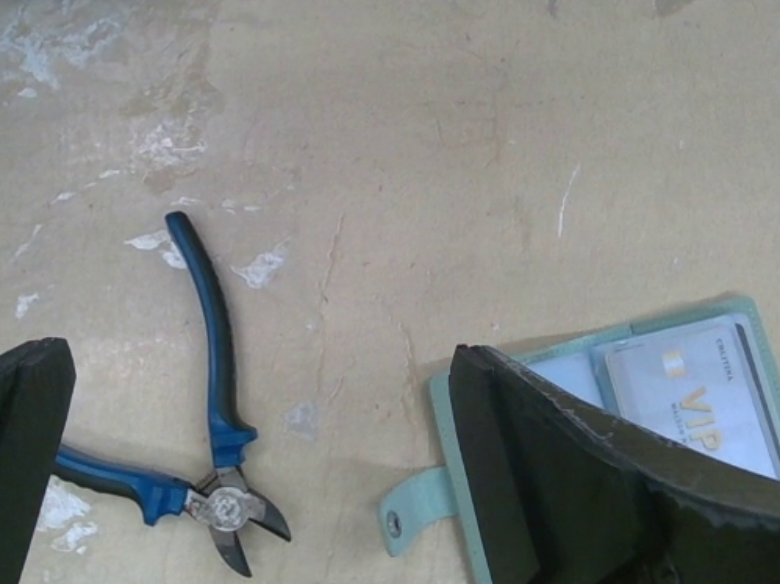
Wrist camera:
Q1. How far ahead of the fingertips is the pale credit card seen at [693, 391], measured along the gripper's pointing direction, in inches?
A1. Estimated 2.6in.

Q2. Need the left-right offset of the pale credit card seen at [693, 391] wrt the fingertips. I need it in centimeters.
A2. Estimate: 18.1cm to the right.

